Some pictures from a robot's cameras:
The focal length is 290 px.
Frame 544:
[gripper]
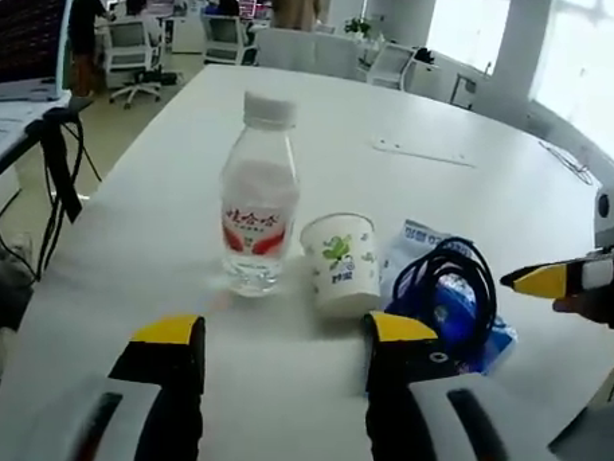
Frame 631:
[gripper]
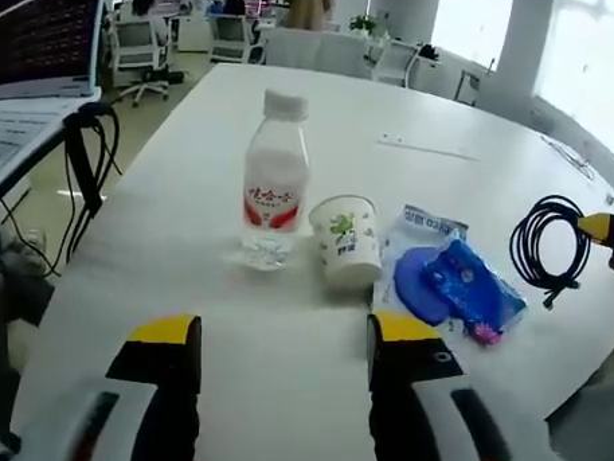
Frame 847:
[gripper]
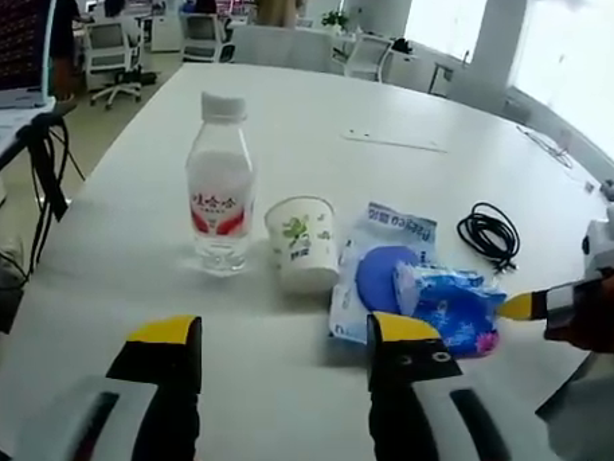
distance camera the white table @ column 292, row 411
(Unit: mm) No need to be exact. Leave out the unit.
189
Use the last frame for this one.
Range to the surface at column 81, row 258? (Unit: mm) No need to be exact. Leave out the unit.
233
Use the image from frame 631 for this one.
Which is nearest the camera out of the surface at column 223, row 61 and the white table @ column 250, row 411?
white table @ column 250, row 411
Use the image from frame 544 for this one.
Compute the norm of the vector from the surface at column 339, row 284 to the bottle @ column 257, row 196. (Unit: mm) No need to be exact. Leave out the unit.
96
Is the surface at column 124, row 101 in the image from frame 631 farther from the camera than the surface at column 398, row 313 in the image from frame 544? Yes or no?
Yes
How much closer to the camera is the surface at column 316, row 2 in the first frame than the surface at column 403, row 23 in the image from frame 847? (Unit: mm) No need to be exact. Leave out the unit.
1630
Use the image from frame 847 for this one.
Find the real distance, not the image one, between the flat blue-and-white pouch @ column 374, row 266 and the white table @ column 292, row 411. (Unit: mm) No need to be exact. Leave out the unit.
171
